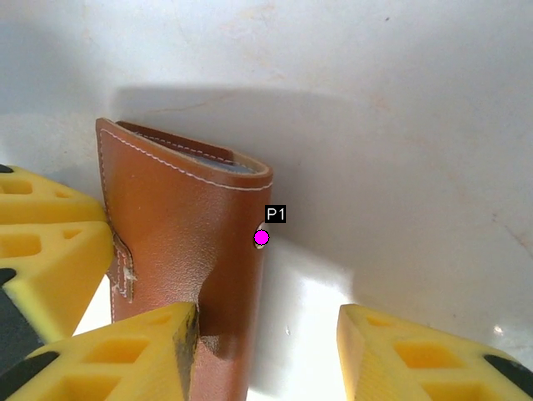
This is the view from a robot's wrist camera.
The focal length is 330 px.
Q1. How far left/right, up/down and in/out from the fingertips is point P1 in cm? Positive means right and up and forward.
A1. -0.2, +2.6, +0.3

